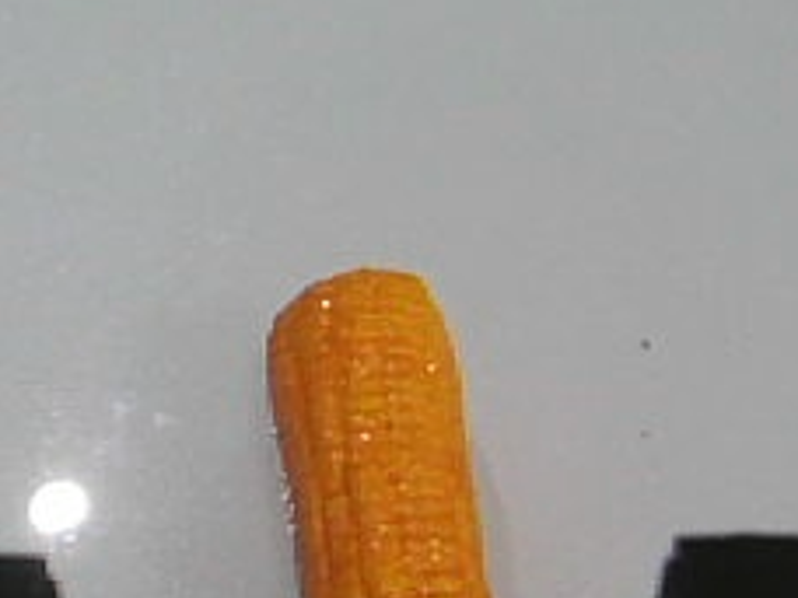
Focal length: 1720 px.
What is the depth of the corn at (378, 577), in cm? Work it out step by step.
True span ~ 3.7 cm
Edges: (303, 589), (480, 562)
Span in pixels = sqrt((480 - 303)**2 + (589 - 562)**2) = 179 px
Depth = focal length * true span / span in pixels = 1720 * 3.7 / 179 = 35.6 cm
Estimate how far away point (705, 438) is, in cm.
41.2
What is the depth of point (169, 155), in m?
0.481
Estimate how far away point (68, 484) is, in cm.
41.3
